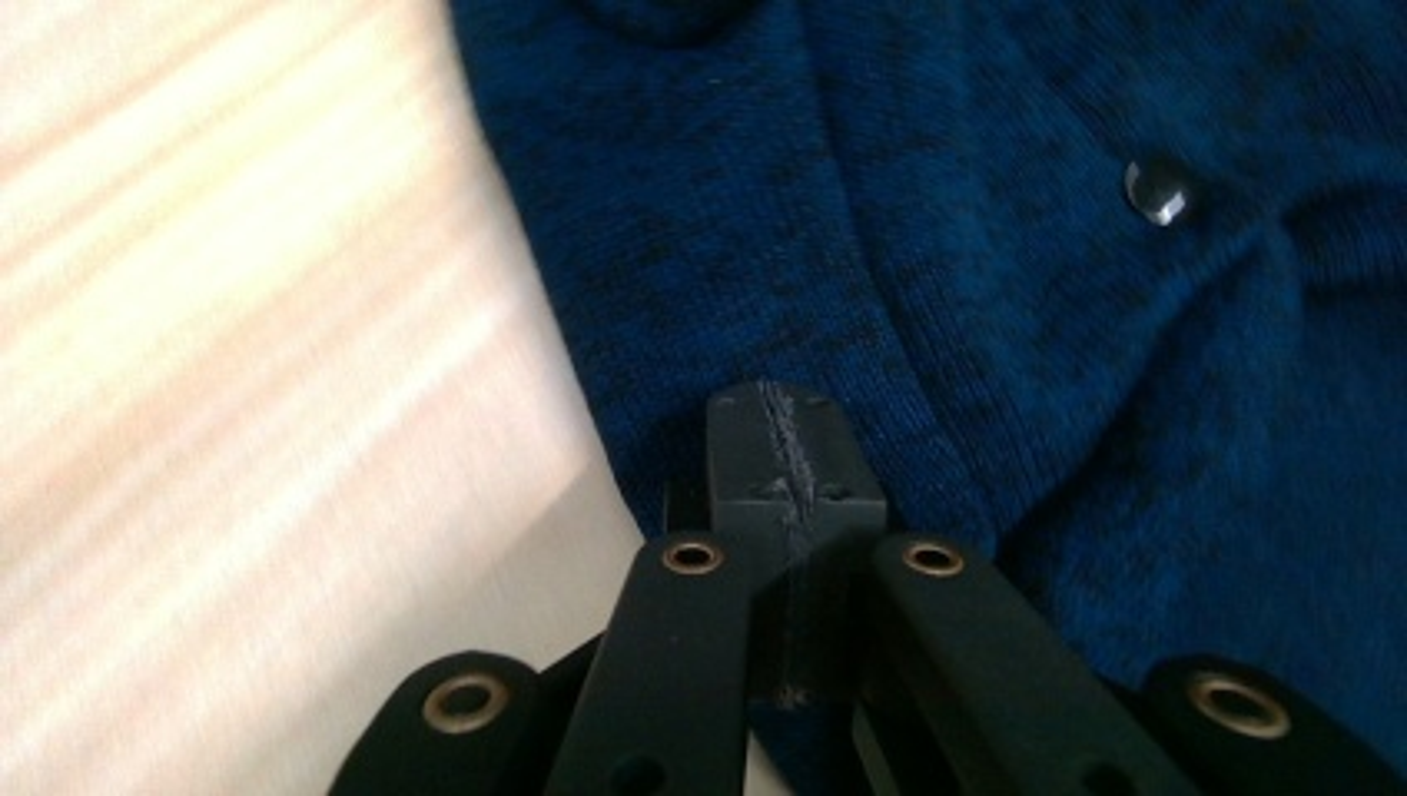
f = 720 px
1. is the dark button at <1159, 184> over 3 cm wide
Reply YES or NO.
NO
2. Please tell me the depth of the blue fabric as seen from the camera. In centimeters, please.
roughly 11.1 cm
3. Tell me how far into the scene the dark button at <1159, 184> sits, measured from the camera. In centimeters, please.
roughly 12.4 cm
